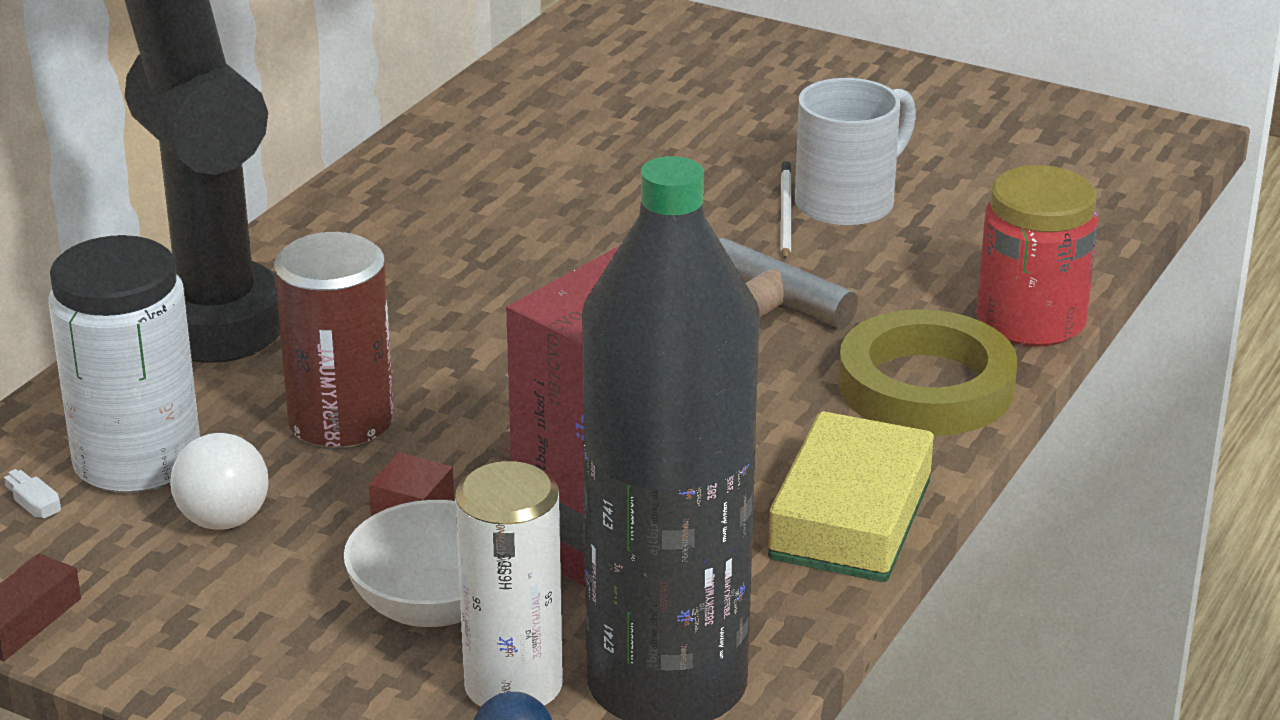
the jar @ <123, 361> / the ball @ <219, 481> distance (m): 0.1
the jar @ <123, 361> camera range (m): 1.4
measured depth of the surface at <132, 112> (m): 1.6
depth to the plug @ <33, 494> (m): 1.5
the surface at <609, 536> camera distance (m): 1.3
